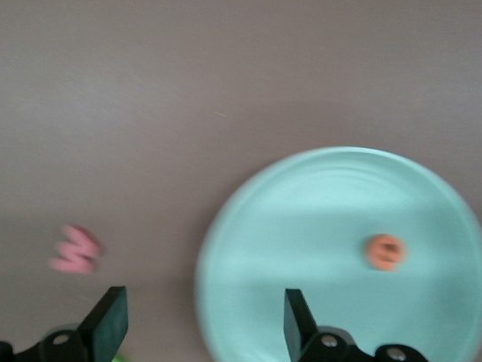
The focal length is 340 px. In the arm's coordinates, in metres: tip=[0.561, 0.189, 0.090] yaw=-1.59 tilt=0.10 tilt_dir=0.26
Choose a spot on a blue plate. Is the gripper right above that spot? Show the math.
Blue plate: pixel (293, 230)
Going straight down, the gripper lands at: (216, 262)
Error right in the picture ≈ 0.057 m
Error up in the picture ≈ 0.018 m
Picture right, in the arm's axes = (cos(yaw), sin(yaw)) = (cos(-1.59), sin(-1.59)) = (-0.019, -1.000)
Picture up, in the arm's axes = (-sin(yaw), cos(yaw)) = (1.000, -0.019)
Move = error right × picture right + error up × picture up = 0.057 × (-0.019, -1.000) + 0.018 × (1.000, -0.019) = (0.017, -0.057) m
Goal = tip + move = (0.561, 0.189) + (0.017, -0.057) = (0.578, 0.132) m
Distance to move = √(0.017² + (-0.057)²) = 0.059 m
Lined up (within 0.02 m)? 0.059 ≥ 0.02, so no
